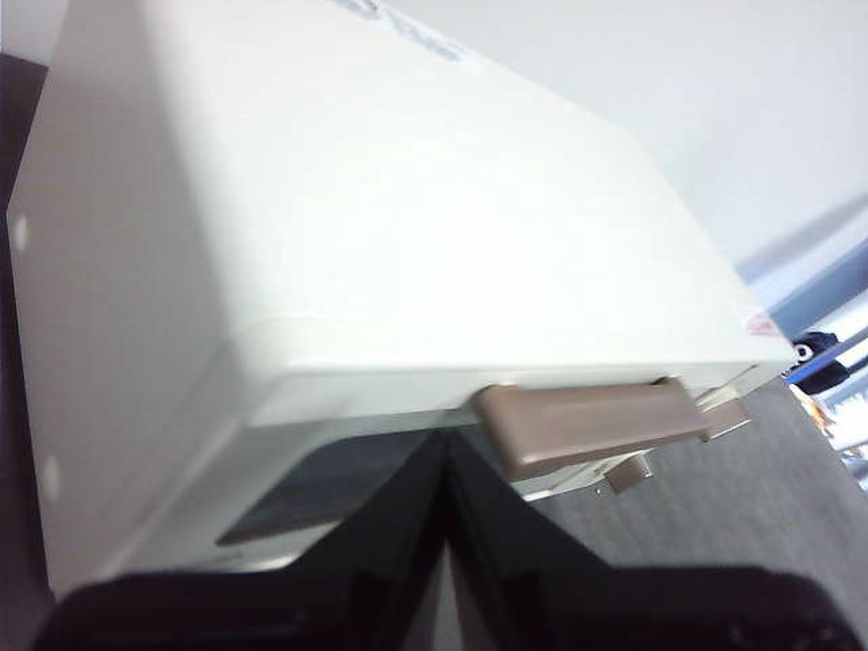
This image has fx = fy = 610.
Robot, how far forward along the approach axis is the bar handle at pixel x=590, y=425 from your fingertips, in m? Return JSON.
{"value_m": 0.081}
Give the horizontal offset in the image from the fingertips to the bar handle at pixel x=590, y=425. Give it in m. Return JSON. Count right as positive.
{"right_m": 0.049}
